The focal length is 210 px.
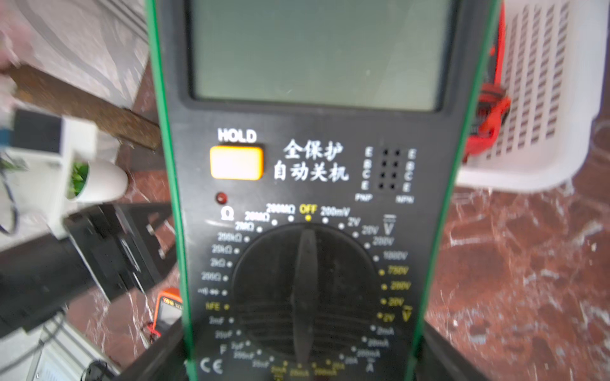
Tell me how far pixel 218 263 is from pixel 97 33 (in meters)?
0.757

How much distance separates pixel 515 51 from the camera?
0.768ft

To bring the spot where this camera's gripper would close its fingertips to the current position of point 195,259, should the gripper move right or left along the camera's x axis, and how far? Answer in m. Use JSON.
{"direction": "left", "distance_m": 0.030}

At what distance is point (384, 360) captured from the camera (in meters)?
0.068

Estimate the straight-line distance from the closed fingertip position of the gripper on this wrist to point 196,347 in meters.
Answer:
0.044

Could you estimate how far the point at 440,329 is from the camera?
265 millimetres

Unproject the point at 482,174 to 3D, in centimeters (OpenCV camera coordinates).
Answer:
(16.3, -1.4, 18.9)

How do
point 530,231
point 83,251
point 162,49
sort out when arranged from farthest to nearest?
point 530,231 → point 83,251 → point 162,49

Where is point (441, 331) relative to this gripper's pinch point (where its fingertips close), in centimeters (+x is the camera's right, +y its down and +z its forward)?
(17.7, 11.1, 16.9)

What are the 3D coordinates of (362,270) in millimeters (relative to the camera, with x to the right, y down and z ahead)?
(19, 22, 62)

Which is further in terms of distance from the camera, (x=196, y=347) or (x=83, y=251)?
(x=83, y=251)

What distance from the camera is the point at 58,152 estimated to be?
0.547 ft

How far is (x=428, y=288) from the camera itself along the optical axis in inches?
2.52

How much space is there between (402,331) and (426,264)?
0.071 feet

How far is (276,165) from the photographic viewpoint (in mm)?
56

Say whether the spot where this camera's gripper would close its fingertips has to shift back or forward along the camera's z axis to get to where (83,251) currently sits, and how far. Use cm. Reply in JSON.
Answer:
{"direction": "forward", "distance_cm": 6.4}

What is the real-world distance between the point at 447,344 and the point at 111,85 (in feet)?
2.615

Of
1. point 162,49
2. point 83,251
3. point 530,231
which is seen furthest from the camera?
point 530,231

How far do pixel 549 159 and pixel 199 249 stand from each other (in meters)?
0.271

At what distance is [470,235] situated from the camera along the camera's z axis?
26.9 centimetres

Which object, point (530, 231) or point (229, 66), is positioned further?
point (530, 231)

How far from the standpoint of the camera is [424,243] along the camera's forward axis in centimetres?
6.0

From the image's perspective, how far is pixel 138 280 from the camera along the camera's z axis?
17.3cm

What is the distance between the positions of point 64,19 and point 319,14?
0.740 metres

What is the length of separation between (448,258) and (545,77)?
0.197 m

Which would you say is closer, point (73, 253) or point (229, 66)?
point (229, 66)

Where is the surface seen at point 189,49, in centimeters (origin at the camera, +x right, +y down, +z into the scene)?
(-2.6, -3.2, 5.1)
